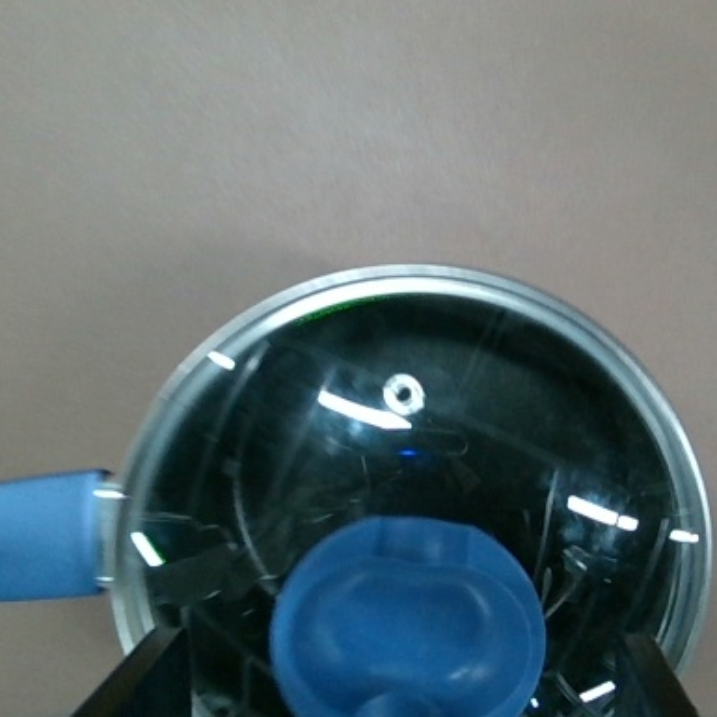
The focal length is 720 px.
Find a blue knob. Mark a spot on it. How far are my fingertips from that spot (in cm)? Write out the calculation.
Where the fingertips would meet: at (405, 645), depth ~ 16.4 cm
Blue knob: at (410, 635), depth ~ 16.4 cm
Forward = object depth - fingertip depth = 16.4 - 16.4 = 0.0 cm
Right of the fingertips ~ 0.1 cm
Down from the fingertips ~ -0.3 cm
Straight-line distance = sqrt(forward**2 + right**2 + down**2) = sqrt(0.0**2 + 0.1**2 + (-0.3)**2) = 0.3 cm
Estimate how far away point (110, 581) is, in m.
0.202
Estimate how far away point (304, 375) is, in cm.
19.3
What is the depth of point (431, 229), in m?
0.281
